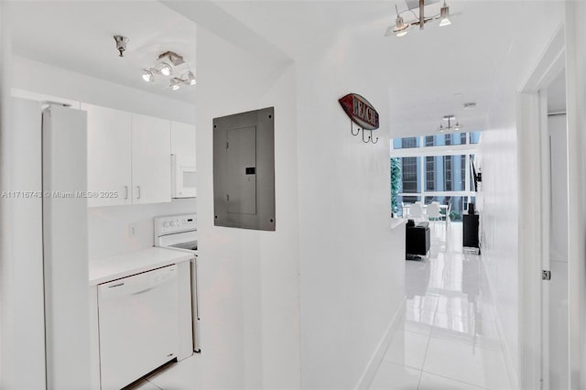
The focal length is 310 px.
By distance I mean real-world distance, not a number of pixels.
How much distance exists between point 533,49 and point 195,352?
3267 mm

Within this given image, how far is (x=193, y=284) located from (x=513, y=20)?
3077 millimetres

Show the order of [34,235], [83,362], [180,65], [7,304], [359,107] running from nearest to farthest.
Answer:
[7,304] → [34,235] → [83,362] → [359,107] → [180,65]

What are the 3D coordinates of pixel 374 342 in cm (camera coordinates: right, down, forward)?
(63, 115, 240)

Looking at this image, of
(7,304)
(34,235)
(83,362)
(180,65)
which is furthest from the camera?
(180,65)

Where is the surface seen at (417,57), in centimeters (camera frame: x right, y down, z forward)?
(103, -114, 256)

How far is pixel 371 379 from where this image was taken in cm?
226

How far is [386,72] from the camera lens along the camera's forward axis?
111 inches

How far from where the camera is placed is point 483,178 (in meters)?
5.84

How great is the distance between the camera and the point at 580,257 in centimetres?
71

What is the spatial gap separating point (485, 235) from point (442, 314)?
260 centimetres

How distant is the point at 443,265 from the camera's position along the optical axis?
5.51 metres

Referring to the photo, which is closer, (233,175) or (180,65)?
(233,175)

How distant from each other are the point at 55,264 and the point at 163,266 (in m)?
1.28

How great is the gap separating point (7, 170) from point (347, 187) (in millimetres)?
1696

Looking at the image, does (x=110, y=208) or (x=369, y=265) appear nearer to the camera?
(x=369, y=265)

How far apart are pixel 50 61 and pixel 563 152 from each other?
3838 millimetres

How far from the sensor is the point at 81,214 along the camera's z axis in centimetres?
144

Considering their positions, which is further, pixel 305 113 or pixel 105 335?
pixel 105 335

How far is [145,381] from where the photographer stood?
2.40 metres

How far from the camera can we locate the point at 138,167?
2660mm

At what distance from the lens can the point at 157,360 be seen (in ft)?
8.12

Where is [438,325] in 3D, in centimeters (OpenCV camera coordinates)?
(148, 133, 315)
